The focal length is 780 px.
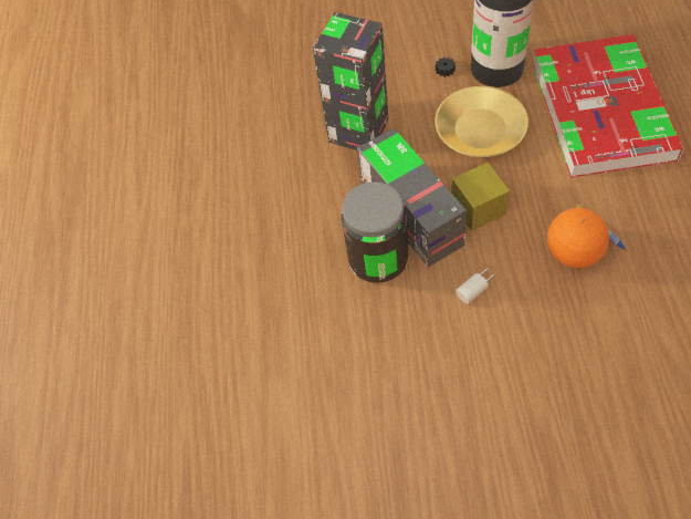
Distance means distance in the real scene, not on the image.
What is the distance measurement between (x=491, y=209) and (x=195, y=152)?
0.483 metres

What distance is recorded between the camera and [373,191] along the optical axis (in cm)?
103.1

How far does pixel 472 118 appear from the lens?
1245 millimetres

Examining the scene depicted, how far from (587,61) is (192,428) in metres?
0.827

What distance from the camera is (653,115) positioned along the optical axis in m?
1.184

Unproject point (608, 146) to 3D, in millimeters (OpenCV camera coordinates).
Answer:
(392, -168, 1161)

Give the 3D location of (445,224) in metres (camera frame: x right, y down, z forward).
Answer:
(0.133, -0.047, 1.047)

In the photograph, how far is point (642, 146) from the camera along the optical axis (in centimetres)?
115.6

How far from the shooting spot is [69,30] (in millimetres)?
1441

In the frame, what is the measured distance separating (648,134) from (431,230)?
39.1 cm

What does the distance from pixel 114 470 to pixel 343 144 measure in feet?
1.922

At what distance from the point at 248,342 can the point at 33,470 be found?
1.040 ft

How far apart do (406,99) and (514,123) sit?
18.2 cm

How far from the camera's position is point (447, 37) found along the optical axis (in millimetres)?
1349

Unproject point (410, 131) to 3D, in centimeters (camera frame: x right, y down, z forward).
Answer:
(10.4, -20.3, 124.9)

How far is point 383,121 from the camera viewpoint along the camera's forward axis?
4.061ft

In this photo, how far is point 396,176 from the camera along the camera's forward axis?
3.583 ft

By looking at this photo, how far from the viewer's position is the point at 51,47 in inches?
56.01
